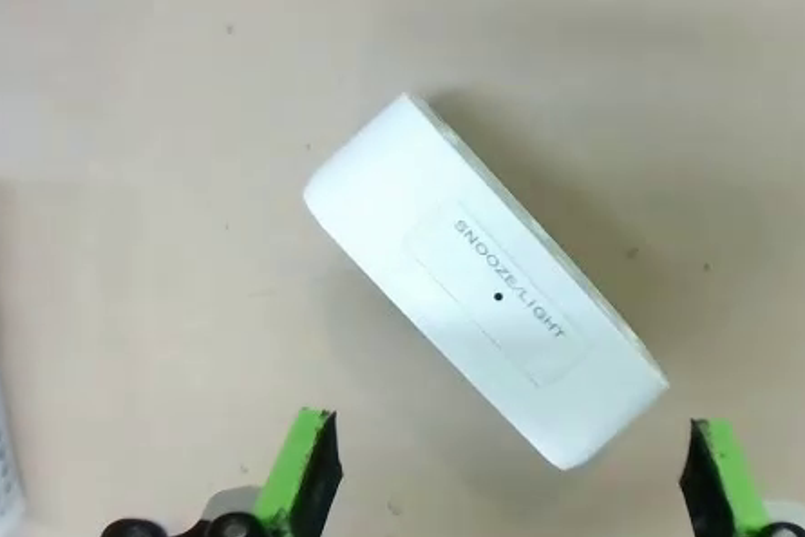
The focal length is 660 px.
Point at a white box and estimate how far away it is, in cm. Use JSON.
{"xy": [482, 306], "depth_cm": 19.4}
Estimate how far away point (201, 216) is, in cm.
27.5
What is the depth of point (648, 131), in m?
0.246
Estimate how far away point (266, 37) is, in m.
0.258
